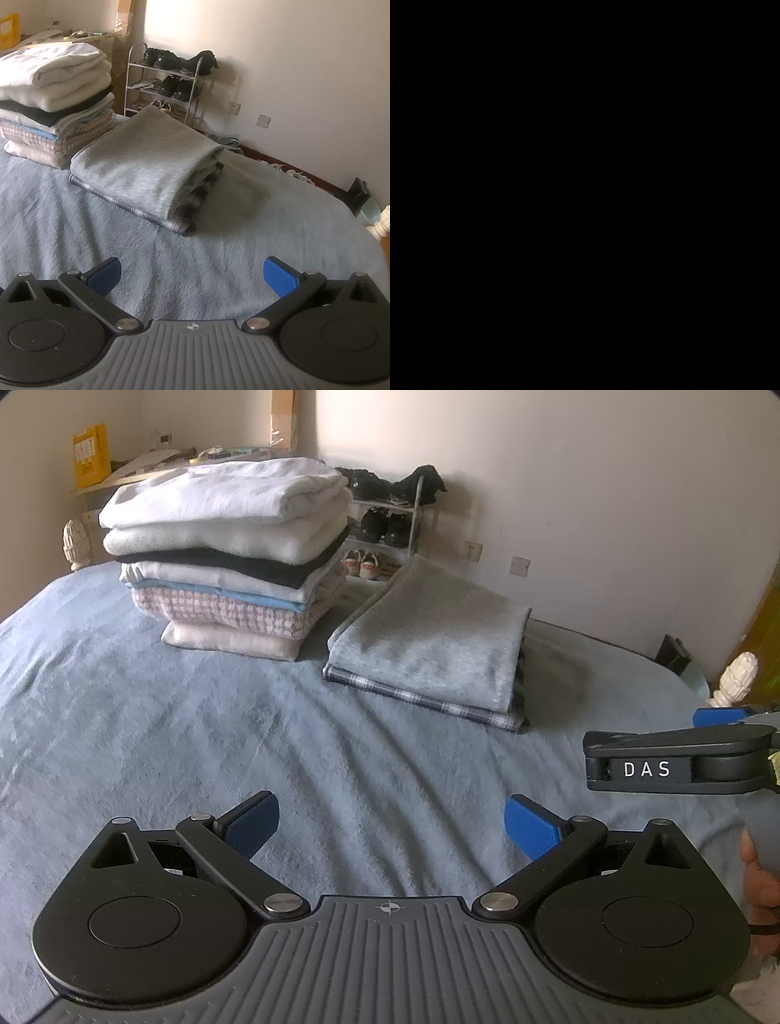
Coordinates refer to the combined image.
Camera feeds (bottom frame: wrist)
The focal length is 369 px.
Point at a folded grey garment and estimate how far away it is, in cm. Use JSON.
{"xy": [433, 639], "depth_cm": 43.2}
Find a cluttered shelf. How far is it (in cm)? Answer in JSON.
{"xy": [161, 462], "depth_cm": 99.2}
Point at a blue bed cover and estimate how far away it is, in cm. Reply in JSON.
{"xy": [243, 742], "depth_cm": 36.7}
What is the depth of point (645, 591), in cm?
133.7
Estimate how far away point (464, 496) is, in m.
1.284
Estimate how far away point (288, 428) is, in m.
1.092
